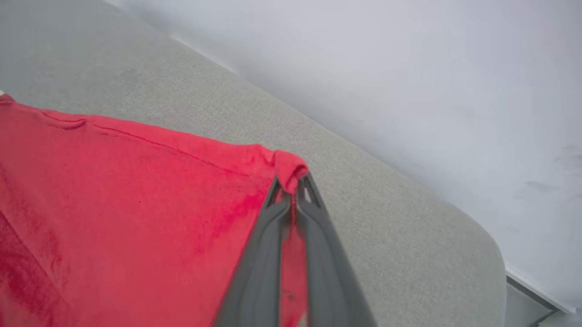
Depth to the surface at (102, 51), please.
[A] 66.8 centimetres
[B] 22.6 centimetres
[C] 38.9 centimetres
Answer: C
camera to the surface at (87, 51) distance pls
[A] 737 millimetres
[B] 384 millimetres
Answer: B
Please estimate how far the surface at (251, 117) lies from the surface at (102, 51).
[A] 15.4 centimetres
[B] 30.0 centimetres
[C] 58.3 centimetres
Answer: B
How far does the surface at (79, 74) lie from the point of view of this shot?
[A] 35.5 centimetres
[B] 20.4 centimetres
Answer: A
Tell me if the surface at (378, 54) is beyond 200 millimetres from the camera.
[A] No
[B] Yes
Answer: B
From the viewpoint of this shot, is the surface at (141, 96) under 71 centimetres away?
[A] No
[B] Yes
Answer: B
